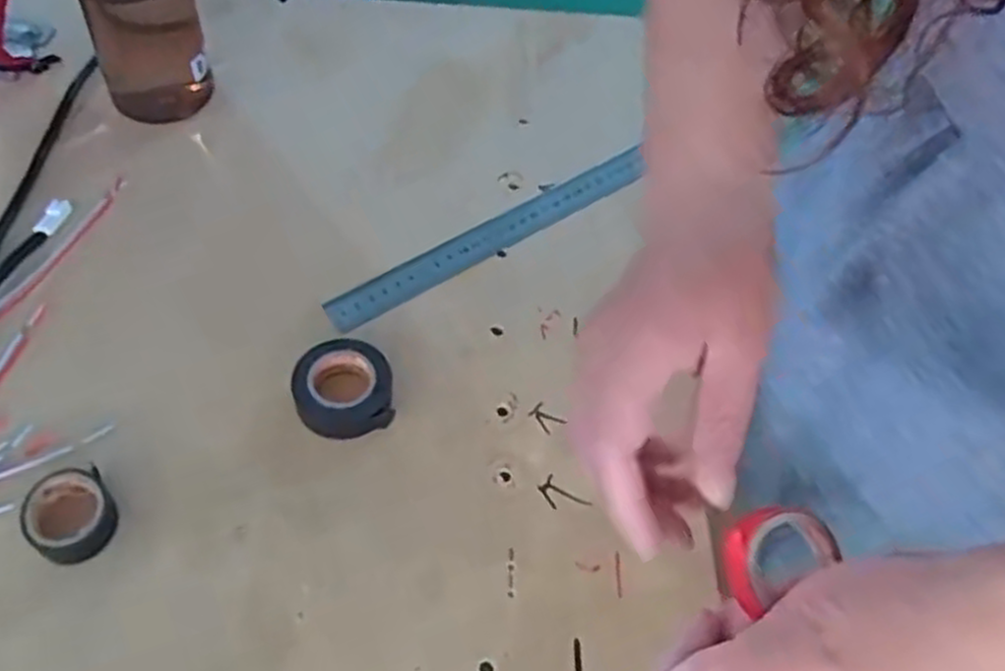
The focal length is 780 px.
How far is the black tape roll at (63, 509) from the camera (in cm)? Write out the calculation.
Edge pixels: (68, 467), (68, 566)
Real size: about 4.9 cm
Size in pixels = 566 - 467 = 99 px
Distance = focal length * real size / size in pixels = 780 * 4.9 / 99 = 38.6 cm
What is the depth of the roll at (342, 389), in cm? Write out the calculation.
Edge pixels: (290, 388), (393, 388)
Real size: about 5.7 cm
Size in pixels = 393 - 290 = 103 px
Distance = focal length * real size / size in pixels = 780 * 5.7 / 103 = 43.2 cm
